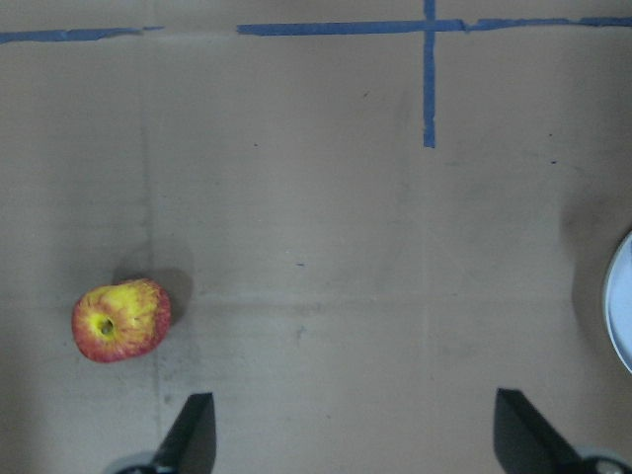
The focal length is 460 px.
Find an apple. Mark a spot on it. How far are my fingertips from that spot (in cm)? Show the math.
Where the fingertips would meet: at (351, 402), depth ≈ 16.0 cm
Apple: at (121, 320), depth ≈ 34.9 cm
Ahead = object depth - fingertip depth = 34.9 - 16.0 = 18.9 cm
Right of the fingertips ≈ -16.1 cm
Down from the fingertips ≈ 0.6 cm
Distance = √(ahead² + right² + down²) = √(18.9² + (-16.1)² + 0.6²) = 24.8 cm
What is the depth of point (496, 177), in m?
0.400
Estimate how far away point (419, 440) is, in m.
0.418
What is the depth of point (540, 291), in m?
0.406
